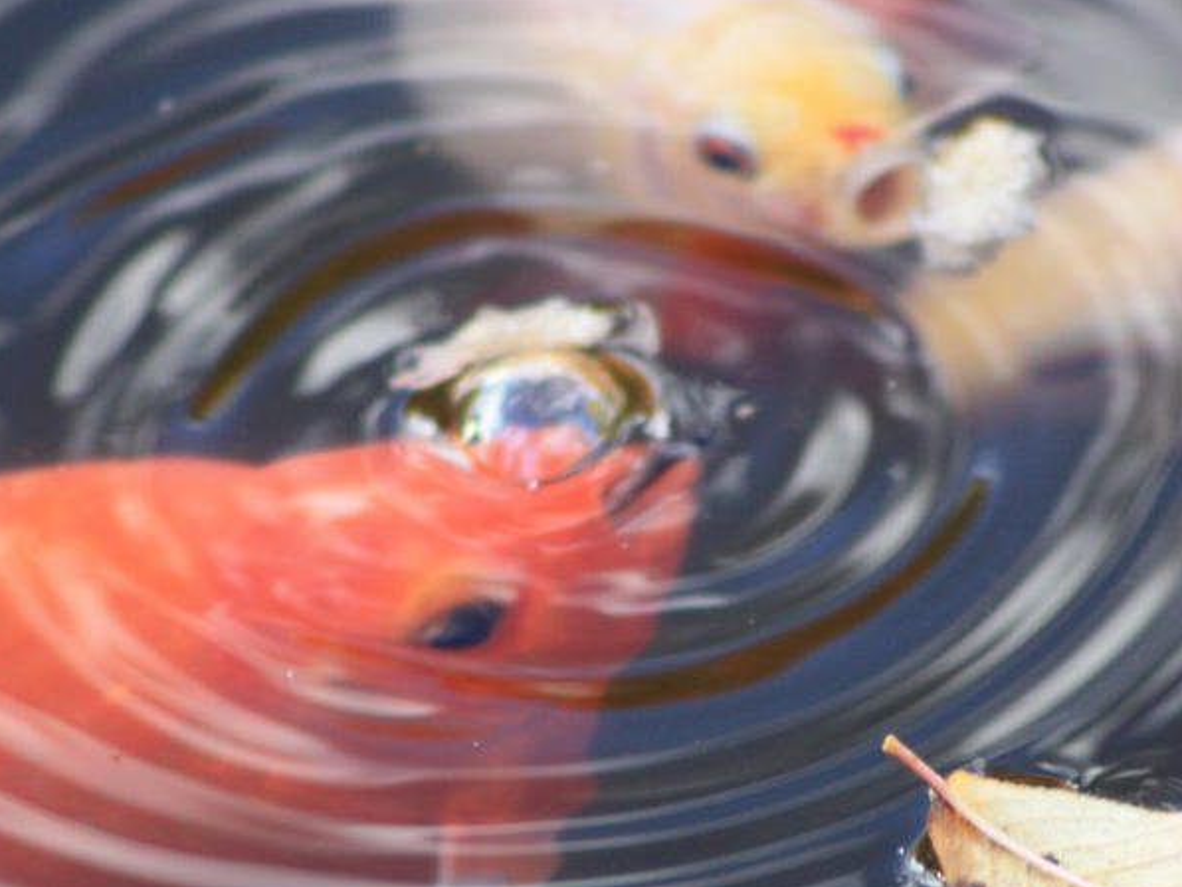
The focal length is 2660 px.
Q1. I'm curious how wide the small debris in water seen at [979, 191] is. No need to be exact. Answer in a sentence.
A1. The small debris in water seen at [979, 191] measures 2 cm across.

